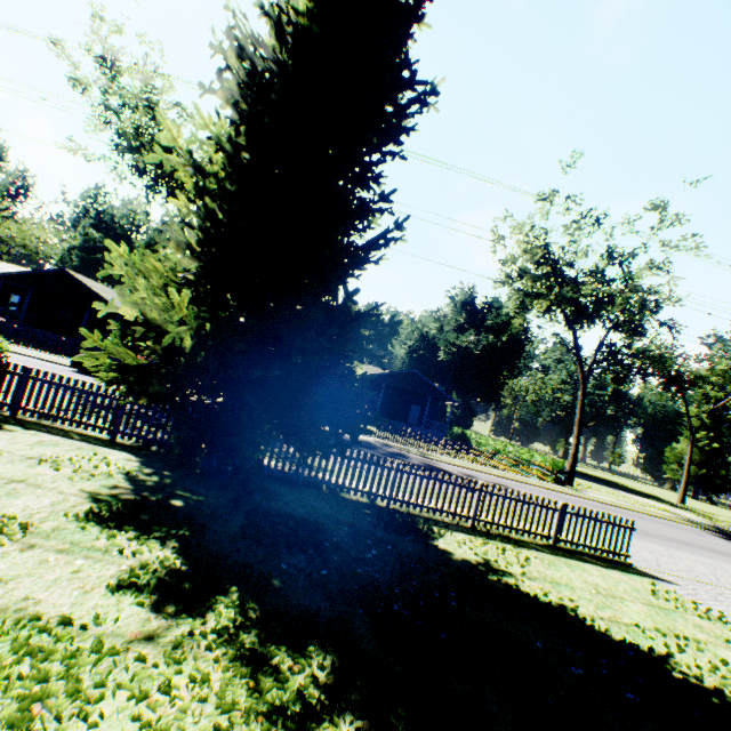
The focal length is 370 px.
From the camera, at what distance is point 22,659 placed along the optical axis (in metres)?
2.98

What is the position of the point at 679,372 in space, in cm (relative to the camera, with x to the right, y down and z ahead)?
(3793, 90, 4422)

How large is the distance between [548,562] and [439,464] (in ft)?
41.9

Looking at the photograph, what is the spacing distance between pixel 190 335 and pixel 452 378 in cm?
4977

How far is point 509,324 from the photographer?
50.4m

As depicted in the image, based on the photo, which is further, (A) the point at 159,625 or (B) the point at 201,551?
(B) the point at 201,551

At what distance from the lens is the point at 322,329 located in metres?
7.84

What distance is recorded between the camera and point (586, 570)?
9.23 m

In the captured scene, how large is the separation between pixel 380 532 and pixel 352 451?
8.58 ft

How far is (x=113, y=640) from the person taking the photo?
344 centimetres

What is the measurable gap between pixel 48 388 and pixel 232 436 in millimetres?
6396

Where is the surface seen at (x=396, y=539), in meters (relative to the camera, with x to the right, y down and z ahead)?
(0.68, 3.76, 7.90)

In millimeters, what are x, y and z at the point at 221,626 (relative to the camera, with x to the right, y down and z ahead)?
(-1573, 2841, 3979)

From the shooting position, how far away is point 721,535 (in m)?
24.0

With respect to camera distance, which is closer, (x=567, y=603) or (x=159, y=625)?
(x=159, y=625)

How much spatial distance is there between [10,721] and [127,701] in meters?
0.71

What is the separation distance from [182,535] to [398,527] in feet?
15.7

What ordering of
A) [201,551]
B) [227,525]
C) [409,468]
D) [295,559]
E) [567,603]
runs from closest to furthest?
[201,551] → [295,559] → [227,525] → [567,603] → [409,468]

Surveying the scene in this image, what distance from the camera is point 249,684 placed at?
3.28 meters

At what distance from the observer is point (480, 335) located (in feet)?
167

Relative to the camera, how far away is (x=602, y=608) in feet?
23.5

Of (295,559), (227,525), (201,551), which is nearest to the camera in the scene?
(201,551)

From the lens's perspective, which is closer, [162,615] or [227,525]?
[162,615]
